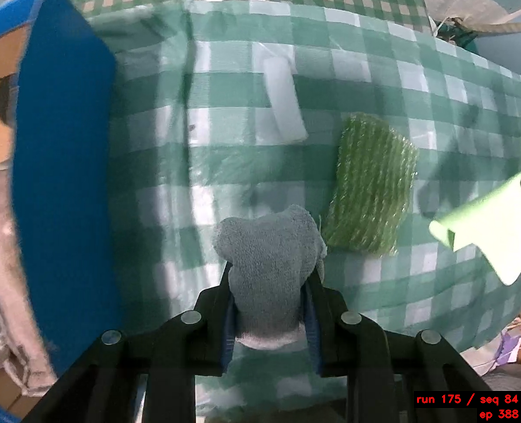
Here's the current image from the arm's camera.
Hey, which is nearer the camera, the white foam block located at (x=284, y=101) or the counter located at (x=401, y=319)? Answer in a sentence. Checking the white foam block located at (x=284, y=101) against the counter located at (x=401, y=319), the one with less depth is the white foam block.
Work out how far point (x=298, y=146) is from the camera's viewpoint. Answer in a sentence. Relative to the camera, point (x=298, y=146) sits at a depth of 7.8 inches.
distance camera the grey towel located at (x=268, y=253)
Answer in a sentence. Looking through the camera, the grey towel located at (x=268, y=253) is about 3.6 inches away.
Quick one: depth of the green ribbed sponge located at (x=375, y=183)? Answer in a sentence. The camera depth at the green ribbed sponge located at (x=375, y=183) is 7.7 inches.
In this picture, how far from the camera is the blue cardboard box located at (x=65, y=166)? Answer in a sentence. Along the camera's viewing axis, the blue cardboard box located at (x=65, y=166) is 4.6 inches out.
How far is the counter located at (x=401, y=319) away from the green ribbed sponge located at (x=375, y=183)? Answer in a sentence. The straight-line distance between the counter located at (x=401, y=319) and the green ribbed sponge located at (x=375, y=183) is 5.6 inches.
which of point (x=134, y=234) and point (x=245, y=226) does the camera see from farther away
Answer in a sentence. Of point (x=134, y=234) and point (x=245, y=226), the one with the larger depth is point (x=134, y=234).
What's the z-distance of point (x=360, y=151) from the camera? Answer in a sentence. The distance from the camera to point (x=360, y=151) is 7.6 inches.
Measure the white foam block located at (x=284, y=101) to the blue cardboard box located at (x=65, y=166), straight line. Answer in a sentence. The real-world distance between the white foam block located at (x=284, y=101) and the blue cardboard box located at (x=65, y=166) is approximately 6.3 inches.
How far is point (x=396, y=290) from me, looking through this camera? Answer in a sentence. The camera sees point (x=396, y=290) at a depth of 8.7 inches.
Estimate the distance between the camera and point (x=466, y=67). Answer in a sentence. From where the picture was taken, point (x=466, y=67) is about 8.4 inches away.
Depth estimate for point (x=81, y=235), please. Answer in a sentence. The z-distance from the camera to point (x=81, y=235) is 5.4 inches.
